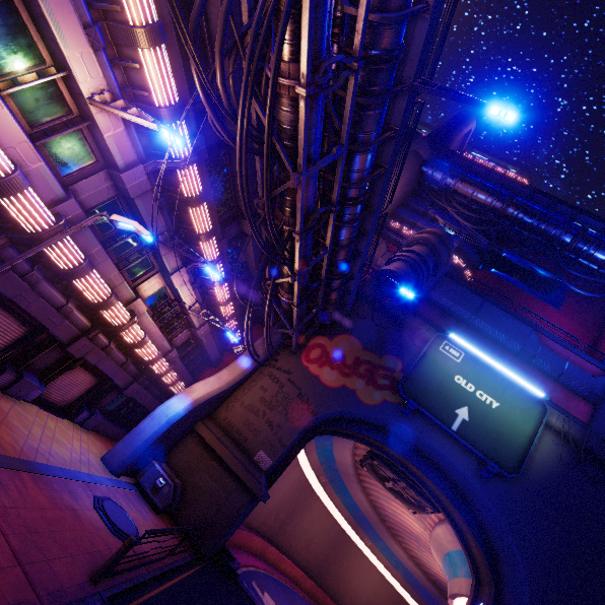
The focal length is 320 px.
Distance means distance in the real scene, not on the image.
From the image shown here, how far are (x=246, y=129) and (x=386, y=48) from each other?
4.67 m

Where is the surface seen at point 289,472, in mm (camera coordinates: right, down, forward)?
(-1106, 14720, 27835)

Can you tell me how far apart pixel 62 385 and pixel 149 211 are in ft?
28.5

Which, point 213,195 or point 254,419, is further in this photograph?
point 254,419

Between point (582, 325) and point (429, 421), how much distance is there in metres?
29.2

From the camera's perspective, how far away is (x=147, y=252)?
1287cm

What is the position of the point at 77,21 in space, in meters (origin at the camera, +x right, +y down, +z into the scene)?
(-5.08, -6.33, 7.42)

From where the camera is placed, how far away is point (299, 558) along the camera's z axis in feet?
117

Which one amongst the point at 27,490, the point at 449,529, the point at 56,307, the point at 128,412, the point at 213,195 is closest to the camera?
the point at 27,490

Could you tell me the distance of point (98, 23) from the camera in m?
8.01

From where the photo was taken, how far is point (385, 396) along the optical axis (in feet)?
66.0

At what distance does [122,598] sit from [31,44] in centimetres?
1361

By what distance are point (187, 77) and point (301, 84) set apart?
4.93 meters

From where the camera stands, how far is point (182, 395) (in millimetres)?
16092

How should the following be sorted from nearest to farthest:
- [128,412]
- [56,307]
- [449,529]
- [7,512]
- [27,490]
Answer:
[7,512] < [27,490] < [56,307] < [128,412] < [449,529]

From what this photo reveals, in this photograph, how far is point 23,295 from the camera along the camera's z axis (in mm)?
9936

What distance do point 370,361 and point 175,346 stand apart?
12153 millimetres

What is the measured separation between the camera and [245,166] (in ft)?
30.0

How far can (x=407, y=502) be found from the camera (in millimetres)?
25798

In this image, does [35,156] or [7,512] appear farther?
[35,156]

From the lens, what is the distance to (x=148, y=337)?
1477 centimetres

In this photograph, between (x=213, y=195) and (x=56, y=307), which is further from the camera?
(x=213, y=195)

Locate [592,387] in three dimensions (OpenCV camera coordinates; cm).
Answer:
(2011, 590, 2252)
